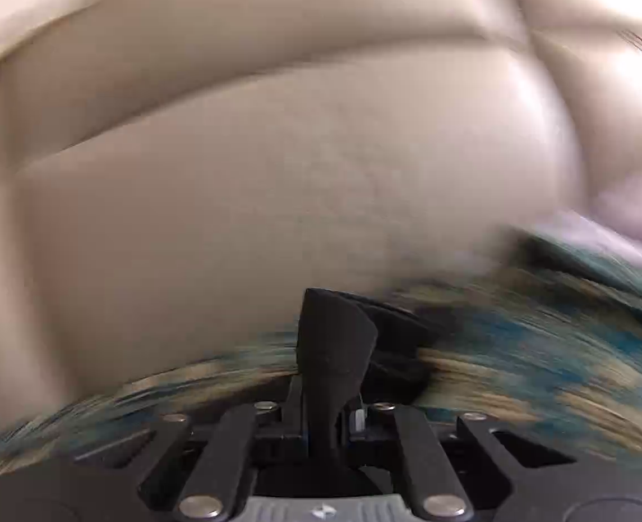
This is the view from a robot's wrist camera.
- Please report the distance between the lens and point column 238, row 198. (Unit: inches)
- about 14.9 in
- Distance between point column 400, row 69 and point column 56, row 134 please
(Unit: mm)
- about 379 mm
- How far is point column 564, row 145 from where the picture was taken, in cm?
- about 50.0 cm
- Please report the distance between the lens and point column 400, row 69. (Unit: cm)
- about 42.4 cm
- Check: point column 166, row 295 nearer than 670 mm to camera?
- yep
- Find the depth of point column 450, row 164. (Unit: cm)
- about 42.9 cm
